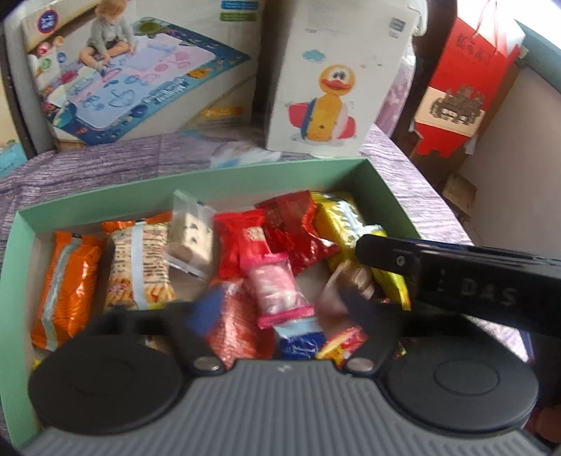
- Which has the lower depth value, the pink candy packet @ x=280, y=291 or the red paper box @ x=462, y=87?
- the pink candy packet
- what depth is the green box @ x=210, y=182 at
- about 23.1 cm
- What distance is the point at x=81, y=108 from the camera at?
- about 24.2 cm
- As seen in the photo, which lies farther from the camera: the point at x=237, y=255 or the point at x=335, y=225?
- the point at x=335, y=225
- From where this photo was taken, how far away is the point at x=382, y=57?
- about 23.9 cm
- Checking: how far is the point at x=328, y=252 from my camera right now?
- about 23.4 cm
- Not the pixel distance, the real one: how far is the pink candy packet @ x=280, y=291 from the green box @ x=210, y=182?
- about 11.7 cm
